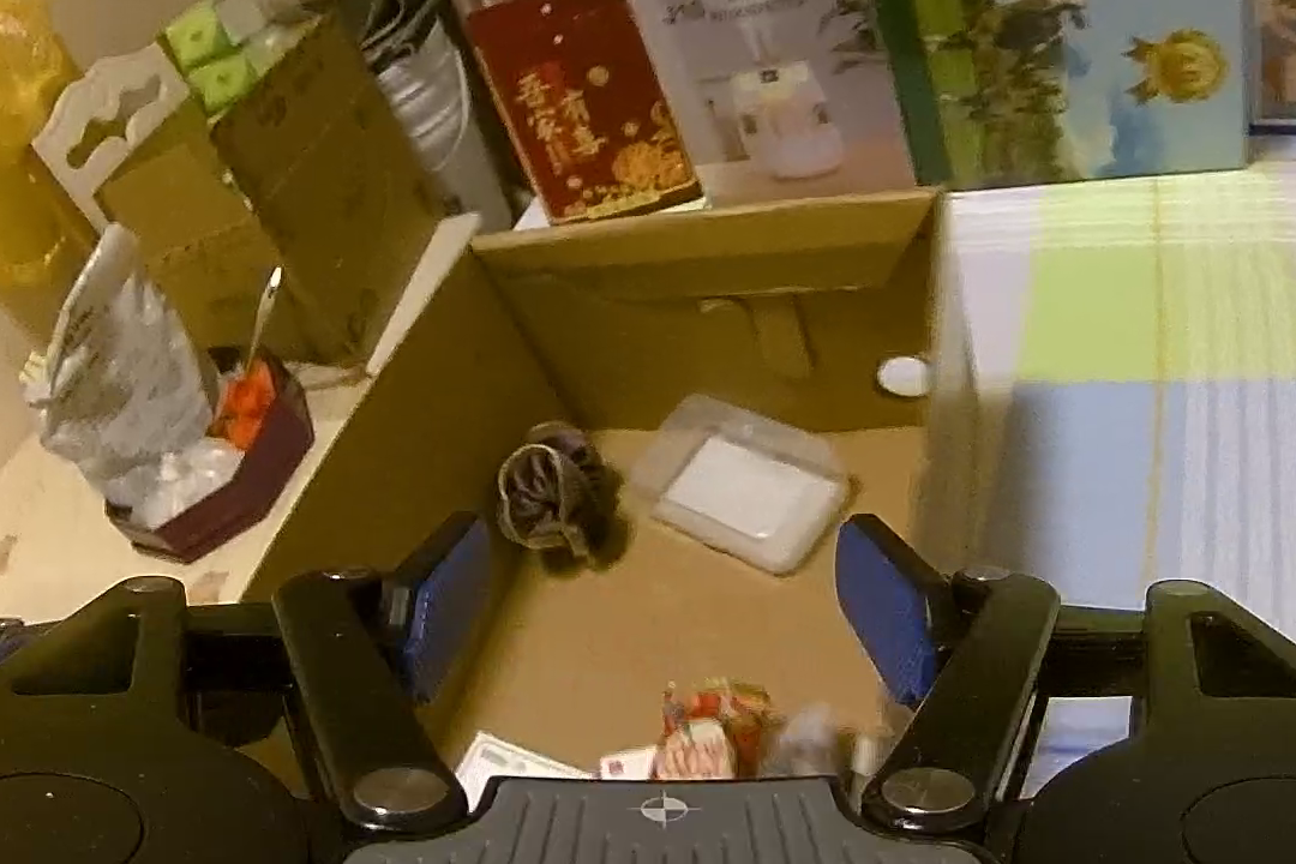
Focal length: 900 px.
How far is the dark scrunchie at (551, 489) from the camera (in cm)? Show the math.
Physical size: about 6.1 cm
Edge pixels: (536, 552), (577, 428)
Size in pixels = sqrt((577 - 536)^2 + (552 - 428)^2) = 131 px
Depth = focal length * physical size / size in pixels = 900 * 6.1 / 131 = 41.9 cm
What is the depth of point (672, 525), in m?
0.403
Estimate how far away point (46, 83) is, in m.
1.164
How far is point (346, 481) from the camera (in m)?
0.323
